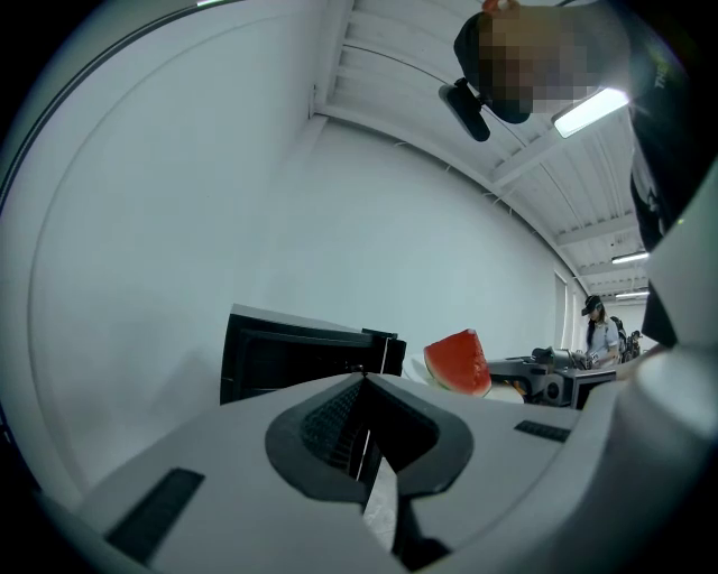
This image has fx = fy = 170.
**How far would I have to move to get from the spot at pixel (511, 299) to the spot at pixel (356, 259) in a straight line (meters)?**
1.77

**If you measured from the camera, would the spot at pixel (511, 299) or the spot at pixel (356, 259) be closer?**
spot at pixel (356, 259)

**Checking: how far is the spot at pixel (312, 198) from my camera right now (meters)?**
1.10

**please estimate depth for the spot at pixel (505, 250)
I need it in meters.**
1.58

